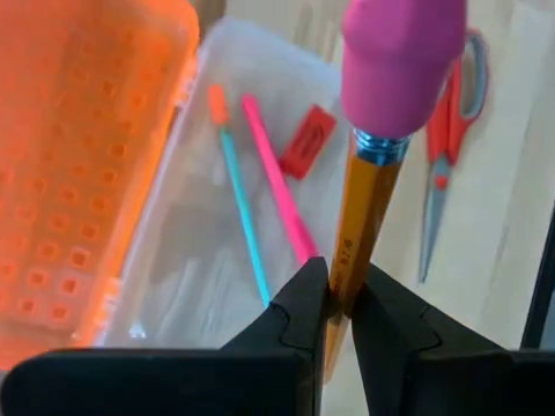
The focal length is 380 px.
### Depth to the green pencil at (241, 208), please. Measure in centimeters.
25.9 cm.

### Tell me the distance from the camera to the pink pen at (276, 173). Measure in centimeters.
25.3 cm.

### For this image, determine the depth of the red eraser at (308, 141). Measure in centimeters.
25.6 cm.

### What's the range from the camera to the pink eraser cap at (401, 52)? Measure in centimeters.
4.4 cm.

